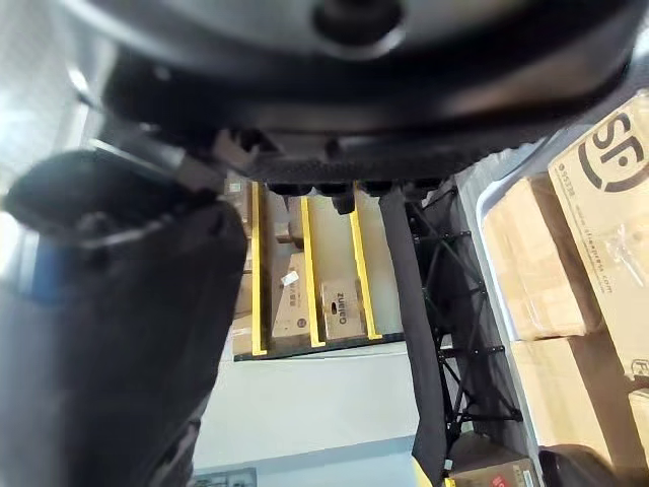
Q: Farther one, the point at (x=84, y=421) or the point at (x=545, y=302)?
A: the point at (x=545, y=302)
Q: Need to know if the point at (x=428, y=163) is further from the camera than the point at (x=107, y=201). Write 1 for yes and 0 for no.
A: 1
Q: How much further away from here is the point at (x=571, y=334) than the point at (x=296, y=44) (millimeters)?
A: 320 millimeters
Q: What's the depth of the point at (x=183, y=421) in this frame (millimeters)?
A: 61 millimeters
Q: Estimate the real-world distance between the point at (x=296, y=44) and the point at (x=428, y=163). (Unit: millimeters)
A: 37 millimeters
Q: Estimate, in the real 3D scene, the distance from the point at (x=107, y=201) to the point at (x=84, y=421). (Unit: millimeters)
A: 33 millimeters
